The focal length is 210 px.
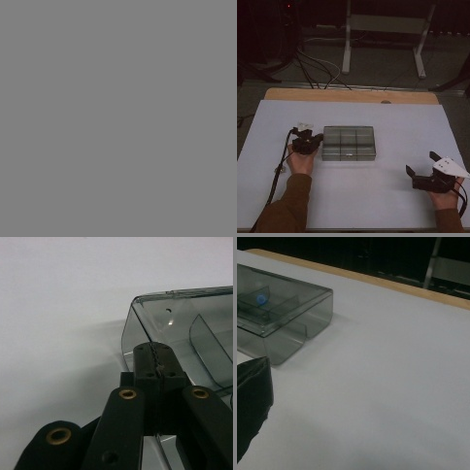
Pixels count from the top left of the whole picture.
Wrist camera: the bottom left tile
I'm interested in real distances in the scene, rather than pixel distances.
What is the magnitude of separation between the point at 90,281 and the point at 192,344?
0.356 feet

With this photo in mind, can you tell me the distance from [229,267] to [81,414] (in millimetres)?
262

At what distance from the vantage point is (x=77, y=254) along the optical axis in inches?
8.52

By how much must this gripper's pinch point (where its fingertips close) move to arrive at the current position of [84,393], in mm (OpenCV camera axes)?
(-37, 18, 23)

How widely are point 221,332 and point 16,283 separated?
0.603 ft

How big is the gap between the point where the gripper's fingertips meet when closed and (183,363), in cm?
6.4

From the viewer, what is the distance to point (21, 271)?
18.8cm

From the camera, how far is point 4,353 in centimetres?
14.1

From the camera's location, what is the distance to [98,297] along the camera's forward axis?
18.6 centimetres

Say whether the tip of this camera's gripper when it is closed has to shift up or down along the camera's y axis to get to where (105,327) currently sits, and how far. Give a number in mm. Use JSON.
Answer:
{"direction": "up", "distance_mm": 28}

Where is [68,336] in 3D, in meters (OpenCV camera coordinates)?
(-0.035, -0.012, 0.158)

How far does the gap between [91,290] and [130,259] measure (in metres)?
0.071

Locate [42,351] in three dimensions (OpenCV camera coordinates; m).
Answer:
(-0.050, -0.002, 0.147)

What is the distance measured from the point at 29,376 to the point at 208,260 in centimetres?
25.1

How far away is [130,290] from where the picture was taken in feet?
0.655

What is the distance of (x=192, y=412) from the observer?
6.3cm

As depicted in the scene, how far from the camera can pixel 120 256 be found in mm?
229

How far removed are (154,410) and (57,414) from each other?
6.9 cm

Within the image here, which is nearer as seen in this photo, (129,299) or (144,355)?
(144,355)

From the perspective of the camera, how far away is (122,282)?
0.203 m

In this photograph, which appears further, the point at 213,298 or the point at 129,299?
the point at 129,299

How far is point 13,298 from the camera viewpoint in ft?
0.554

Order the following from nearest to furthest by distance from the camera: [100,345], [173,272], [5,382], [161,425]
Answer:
[161,425]
[5,382]
[100,345]
[173,272]

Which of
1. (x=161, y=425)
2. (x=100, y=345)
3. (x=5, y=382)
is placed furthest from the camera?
(x=100, y=345)

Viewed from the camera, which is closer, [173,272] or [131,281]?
[131,281]

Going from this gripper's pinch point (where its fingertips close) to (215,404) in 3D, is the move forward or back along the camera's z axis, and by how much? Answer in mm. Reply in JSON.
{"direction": "back", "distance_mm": 47}

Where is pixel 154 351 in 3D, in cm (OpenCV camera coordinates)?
(1.7, -0.1, 9.6)
